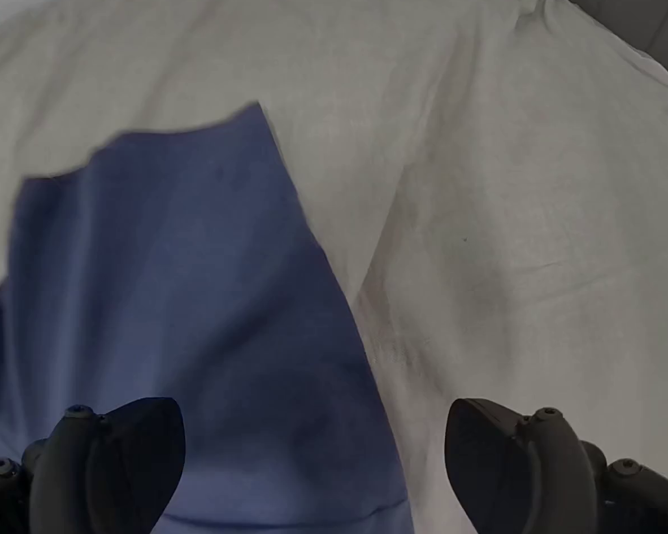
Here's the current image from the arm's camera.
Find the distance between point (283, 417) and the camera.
10.1 centimetres
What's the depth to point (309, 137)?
16.0 centimetres
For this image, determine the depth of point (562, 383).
11.7 centimetres
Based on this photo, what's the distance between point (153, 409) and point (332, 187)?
11.7 centimetres
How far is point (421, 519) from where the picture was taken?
9.4 centimetres
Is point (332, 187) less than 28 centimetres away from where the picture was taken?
yep
